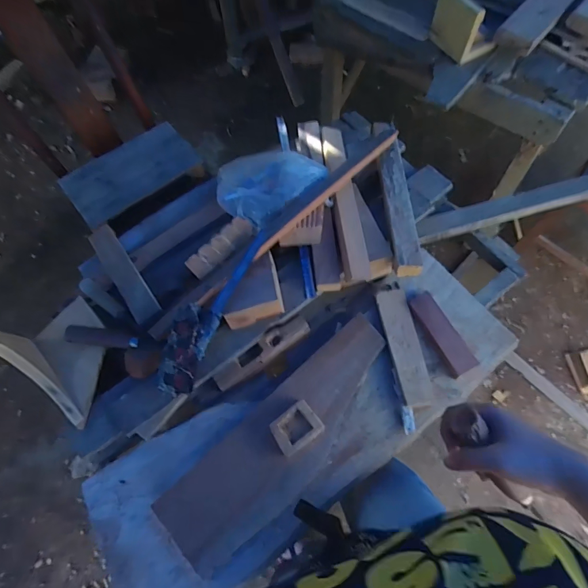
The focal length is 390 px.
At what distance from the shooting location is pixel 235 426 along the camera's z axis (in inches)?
29.97

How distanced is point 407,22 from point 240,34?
1493mm

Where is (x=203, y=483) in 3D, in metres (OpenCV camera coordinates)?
(-0.165, 0.346, 0.719)

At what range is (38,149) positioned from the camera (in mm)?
1140

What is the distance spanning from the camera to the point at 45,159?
114.5cm

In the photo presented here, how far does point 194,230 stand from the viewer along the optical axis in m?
0.870

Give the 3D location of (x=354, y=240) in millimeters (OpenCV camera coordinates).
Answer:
(125, -111, 820)

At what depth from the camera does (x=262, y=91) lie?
2.140 meters

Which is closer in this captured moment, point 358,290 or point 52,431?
point 358,290

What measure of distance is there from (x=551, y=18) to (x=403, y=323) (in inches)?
38.91

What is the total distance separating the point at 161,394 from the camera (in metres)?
0.738

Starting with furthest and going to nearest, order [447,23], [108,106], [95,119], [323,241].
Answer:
[108,106] > [95,119] > [447,23] > [323,241]

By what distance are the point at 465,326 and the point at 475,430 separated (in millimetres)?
495

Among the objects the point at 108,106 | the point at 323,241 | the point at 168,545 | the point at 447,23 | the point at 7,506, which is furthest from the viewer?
the point at 108,106

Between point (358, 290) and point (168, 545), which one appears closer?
point (168, 545)

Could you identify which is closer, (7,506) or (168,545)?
(168,545)

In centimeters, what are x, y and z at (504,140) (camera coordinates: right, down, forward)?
(95.6, -69.6, 178.3)

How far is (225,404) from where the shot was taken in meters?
0.792

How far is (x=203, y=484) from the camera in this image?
28.24 inches

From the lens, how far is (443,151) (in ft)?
6.562

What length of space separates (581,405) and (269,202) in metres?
1.353

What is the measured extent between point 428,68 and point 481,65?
0.516 ft

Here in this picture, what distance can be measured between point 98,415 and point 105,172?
804mm
